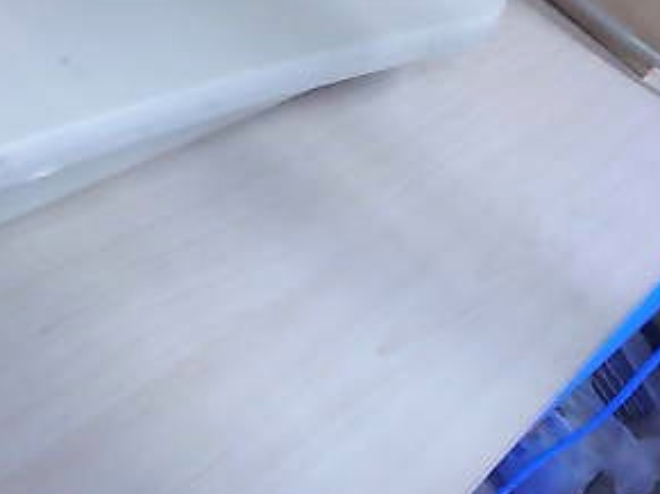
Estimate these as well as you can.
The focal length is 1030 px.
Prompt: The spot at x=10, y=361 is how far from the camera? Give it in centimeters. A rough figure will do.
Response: Roughly 30 centimeters.

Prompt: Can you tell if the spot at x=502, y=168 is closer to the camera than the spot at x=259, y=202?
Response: No

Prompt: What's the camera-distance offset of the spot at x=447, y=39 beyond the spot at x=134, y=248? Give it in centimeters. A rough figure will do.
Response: by 9 centimeters

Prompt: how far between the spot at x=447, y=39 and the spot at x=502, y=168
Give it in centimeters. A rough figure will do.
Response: Around 8 centimeters.

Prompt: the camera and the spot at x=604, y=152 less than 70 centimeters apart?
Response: Yes

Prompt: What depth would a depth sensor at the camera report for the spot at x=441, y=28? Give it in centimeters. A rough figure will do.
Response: Depth: 43 centimeters.

